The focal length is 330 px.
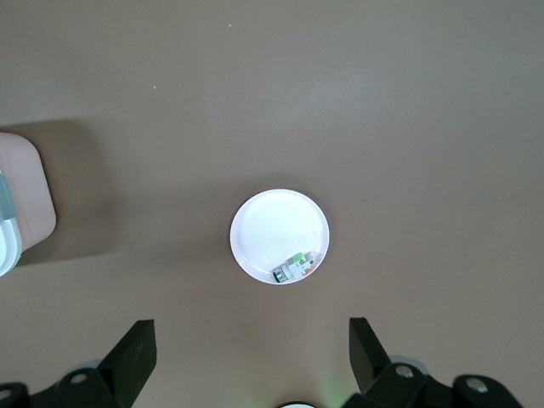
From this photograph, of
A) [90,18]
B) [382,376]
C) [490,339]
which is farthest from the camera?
[490,339]

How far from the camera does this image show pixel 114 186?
1.993 feet

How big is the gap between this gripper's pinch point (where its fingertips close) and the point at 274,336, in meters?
0.550

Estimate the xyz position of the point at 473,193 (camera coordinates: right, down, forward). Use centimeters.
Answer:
(37.8, -2.3, 61.8)

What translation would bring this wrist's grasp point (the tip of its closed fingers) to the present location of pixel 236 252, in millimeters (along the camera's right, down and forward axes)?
(-59, 30, 456)

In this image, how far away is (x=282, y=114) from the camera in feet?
1.921

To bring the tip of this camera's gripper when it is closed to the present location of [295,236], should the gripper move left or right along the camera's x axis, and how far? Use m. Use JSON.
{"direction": "right", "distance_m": 0.052}

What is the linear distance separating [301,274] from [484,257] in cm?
36.8

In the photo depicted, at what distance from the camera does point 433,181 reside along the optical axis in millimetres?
612

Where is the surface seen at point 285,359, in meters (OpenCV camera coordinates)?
(0.024, 0.321, 0.684)

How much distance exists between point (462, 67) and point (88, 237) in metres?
0.753

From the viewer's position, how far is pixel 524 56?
1.868ft

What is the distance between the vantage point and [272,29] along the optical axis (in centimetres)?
55.7

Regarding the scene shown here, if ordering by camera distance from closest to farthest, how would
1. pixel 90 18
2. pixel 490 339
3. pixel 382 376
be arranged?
pixel 382 376, pixel 90 18, pixel 490 339

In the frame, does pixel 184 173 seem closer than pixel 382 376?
No

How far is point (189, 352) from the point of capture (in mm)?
678

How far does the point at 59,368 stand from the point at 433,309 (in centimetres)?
78.4

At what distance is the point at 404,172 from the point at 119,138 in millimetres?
524

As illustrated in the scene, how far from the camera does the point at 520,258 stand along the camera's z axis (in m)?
0.645

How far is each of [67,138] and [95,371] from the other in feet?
1.971

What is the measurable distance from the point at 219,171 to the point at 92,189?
24.1cm

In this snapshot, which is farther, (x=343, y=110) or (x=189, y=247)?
(x=189, y=247)

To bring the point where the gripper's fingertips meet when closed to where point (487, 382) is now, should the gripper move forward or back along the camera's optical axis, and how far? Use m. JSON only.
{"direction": "back", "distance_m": 0.068}

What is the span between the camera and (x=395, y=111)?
58.6 centimetres

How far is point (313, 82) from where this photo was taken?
1.885 feet

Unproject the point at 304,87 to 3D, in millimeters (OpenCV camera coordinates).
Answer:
(54, -208, 576)
